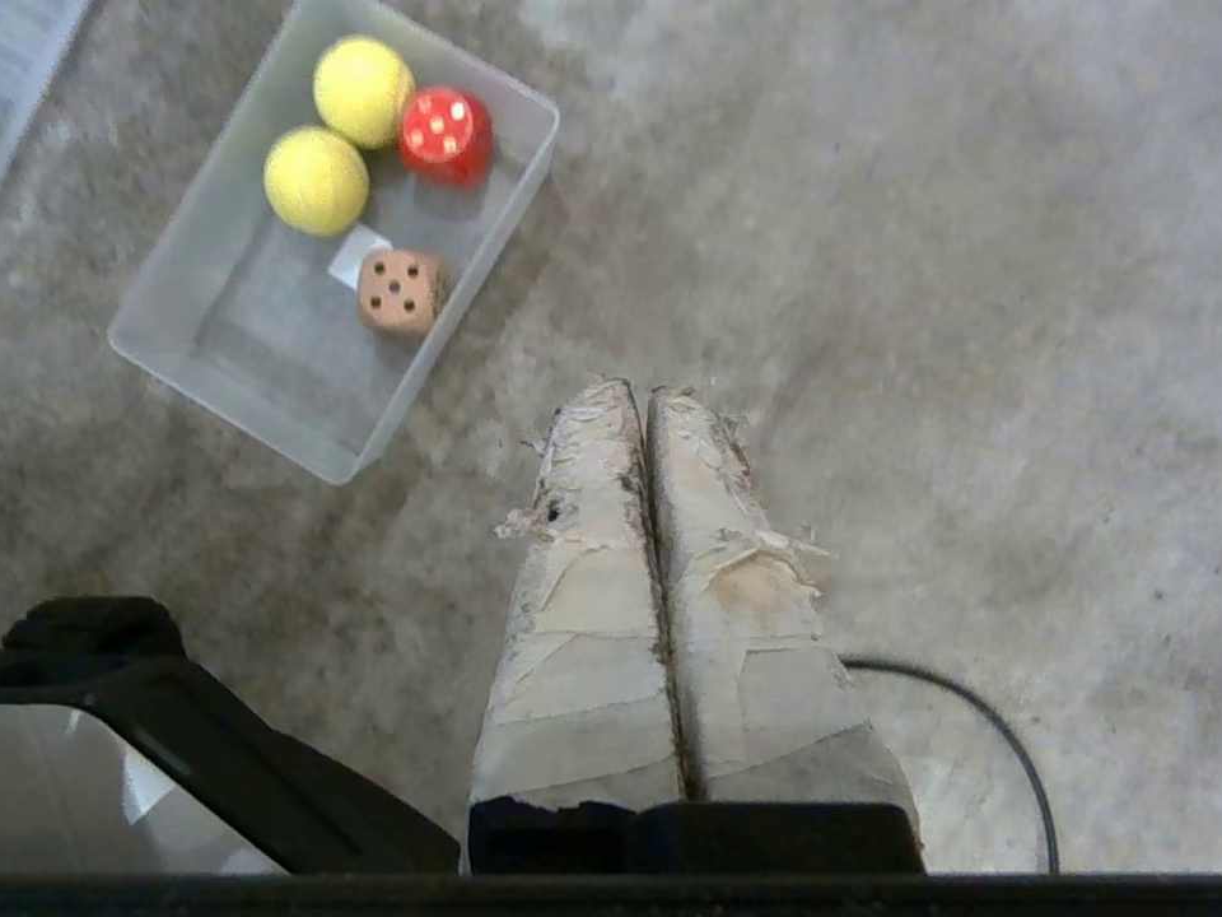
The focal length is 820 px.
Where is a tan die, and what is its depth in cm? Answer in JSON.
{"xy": [401, 291], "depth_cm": 52.1}
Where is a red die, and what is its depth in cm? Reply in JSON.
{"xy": [444, 133], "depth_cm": 51.7}
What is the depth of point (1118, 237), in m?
0.553
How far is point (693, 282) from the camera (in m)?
0.563
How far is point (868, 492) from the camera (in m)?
0.560
